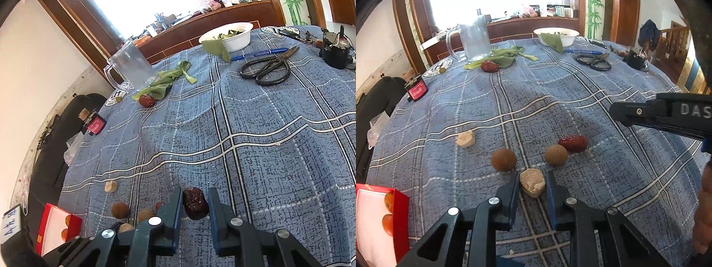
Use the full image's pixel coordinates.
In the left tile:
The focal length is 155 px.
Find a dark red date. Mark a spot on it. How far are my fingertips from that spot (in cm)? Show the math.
Where the fingertips would meet: at (195, 196), depth ≈ 12.9 cm
Dark red date: at (195, 203), depth ≈ 11.0 cm
Ahead = object depth - fingertip depth = 11.0 - 12.9 = -1.9 cm
Right of the fingertips ≈ 0.0 cm
Down from the fingertips ≈ 0.0 cm
Distance = √(ahead² + right² + down²) = √((-1.9)² + 0.0² + 0.0²) = 1.9 cm
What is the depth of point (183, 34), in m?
0.675
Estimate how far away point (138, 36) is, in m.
0.887
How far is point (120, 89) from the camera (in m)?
0.508
